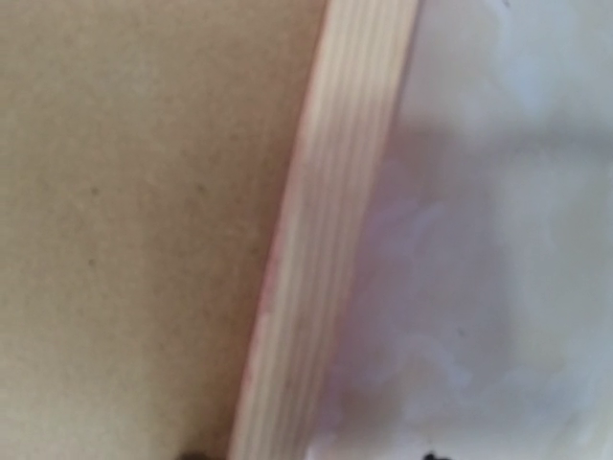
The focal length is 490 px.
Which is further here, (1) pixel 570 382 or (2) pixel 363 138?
(1) pixel 570 382

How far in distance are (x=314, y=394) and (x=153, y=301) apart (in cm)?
3.4

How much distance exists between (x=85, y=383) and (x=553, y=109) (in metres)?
0.11

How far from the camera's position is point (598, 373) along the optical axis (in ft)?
0.36

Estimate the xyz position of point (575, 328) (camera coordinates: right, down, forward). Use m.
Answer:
(0.066, 0.023, 0.107)

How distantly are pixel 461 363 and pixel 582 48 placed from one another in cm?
7.6

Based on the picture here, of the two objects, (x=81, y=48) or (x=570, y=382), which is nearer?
(x=81, y=48)

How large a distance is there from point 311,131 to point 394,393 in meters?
0.06

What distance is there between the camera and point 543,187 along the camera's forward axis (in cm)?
10.1

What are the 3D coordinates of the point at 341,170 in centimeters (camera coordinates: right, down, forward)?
(0.6, -1.0, 7.9)

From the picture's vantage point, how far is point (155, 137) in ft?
0.27

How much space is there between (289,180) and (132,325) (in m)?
0.04

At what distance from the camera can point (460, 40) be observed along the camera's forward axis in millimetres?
95

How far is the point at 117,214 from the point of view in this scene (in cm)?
8.5

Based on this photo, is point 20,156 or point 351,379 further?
point 351,379

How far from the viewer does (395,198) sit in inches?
3.88

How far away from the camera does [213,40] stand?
0.08 meters

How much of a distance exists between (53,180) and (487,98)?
87 millimetres

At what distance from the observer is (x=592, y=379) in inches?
4.32

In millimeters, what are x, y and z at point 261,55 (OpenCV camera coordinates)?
(-7, -31, 82)

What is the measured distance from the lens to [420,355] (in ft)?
0.34
